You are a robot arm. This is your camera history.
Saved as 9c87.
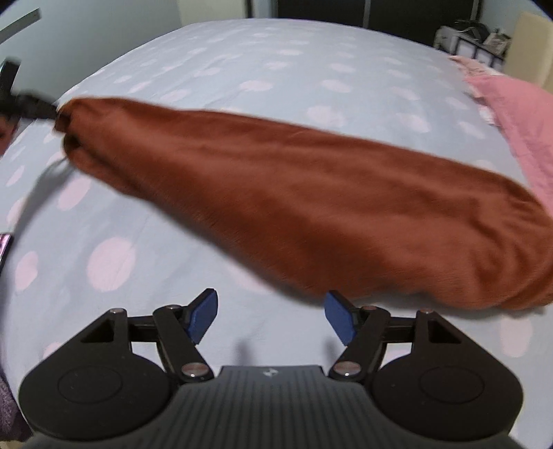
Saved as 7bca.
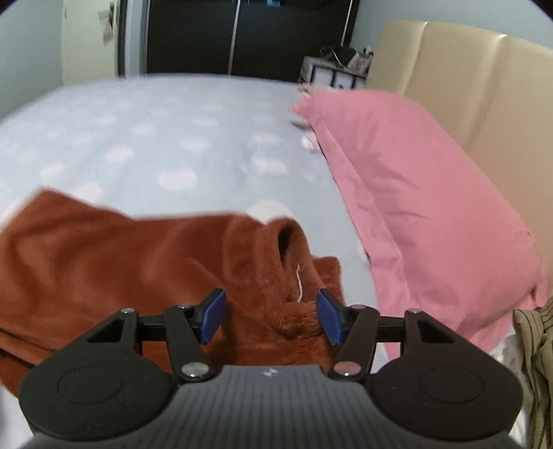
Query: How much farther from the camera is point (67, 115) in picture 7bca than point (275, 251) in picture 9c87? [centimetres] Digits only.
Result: 40.4
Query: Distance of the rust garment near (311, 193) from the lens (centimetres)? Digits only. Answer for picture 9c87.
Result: 25.5
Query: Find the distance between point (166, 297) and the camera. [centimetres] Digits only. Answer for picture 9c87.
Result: 23.6
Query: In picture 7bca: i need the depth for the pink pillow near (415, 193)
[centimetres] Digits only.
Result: 36.8
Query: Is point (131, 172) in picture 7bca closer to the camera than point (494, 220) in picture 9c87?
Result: No.
